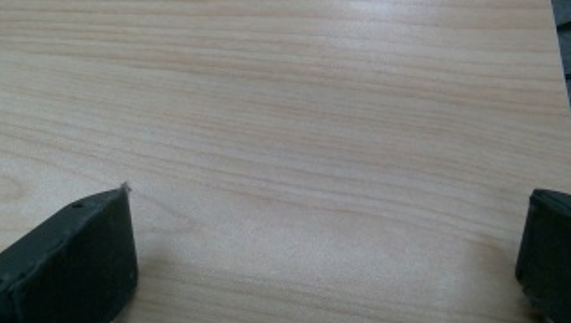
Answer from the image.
> How do the spot at [20, 40] and the spot at [101, 163] compare, which is closer to the camera?
the spot at [101, 163]
> What is the true 3D distance from the spot at [251, 165] to the spot at [101, 163]?
4.3 cm
> Please tell me whether the spot at [83, 55] or the spot at [251, 165] is farther from the camera.
the spot at [83, 55]
> distance from camera to the spot at [407, 278]?
9.5 cm
> At what distance from the camera does the spot at [135, 125] appear?
11.9 cm
> How far does the camera sit from the spot at [361, 38]?
13.4 cm
> distance the spot at [20, 40] and the spot at [135, 125]
5.8 cm
> What is the direct line distance between the spot at [407, 278] and the spot at [361, 38]?
8.1 cm
